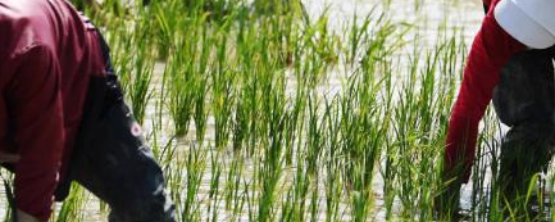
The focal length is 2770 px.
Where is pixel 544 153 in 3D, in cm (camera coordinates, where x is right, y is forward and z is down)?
(75, 776, 12)

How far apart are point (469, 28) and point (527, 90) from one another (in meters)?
5.02

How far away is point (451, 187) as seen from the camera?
7430mm

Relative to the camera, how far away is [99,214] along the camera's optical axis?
7623mm

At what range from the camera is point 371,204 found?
7677mm

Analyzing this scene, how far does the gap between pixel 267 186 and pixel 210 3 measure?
474 cm

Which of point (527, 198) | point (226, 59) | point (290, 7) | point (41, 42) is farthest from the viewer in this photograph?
point (290, 7)

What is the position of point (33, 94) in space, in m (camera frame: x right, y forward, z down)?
(-0.48, 5.53, -0.03)

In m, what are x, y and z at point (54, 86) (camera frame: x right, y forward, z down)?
(-0.45, 5.58, -0.05)

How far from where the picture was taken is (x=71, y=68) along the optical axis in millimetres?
5915

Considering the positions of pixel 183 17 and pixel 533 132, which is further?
pixel 183 17

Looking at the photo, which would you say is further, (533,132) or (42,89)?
(533,132)

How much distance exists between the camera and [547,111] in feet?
25.2

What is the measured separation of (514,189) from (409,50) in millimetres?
4194

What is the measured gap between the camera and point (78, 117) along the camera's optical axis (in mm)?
6089

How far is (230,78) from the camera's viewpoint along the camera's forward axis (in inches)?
367

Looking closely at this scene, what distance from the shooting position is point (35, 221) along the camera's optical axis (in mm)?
5801

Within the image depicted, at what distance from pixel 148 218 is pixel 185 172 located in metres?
2.20

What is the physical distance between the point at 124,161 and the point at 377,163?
221cm

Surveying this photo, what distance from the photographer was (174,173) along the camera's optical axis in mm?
7885

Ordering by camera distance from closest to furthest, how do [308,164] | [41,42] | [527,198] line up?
[41,42] → [527,198] → [308,164]

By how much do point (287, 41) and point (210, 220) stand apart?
3.36 metres

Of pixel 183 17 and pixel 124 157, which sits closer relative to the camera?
pixel 124 157
